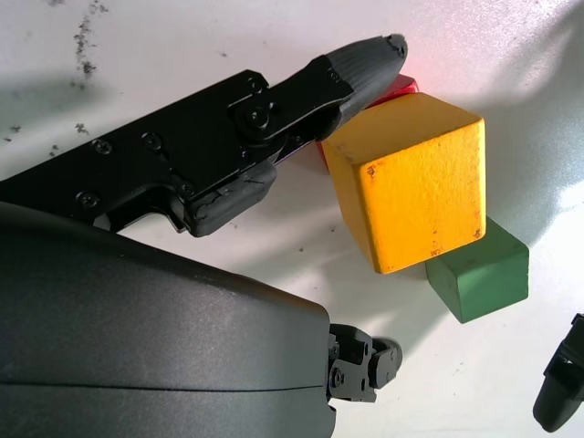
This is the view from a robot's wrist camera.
The photo places the spot at pixel (x=555, y=307) at a depth of 0.31 meters.
Comparing the spot at pixel (x=422, y=257) with the spot at pixel (x=116, y=362), the object at greater depth is the spot at pixel (x=422, y=257).
The spot at pixel (x=311, y=293) appears at a camera distance of 0.26 meters.
The distance from the camera to the spot at pixel (x=135, y=104) comes out to 0.18 meters.
Depth-wise, of the spot at pixel (x=550, y=356) and the spot at pixel (x=483, y=31), the nearer is the spot at pixel (x=483, y=31).
Measured point to point, the spot at pixel (x=135, y=104) and the spot at pixel (x=550, y=356) are 0.41 meters apart.
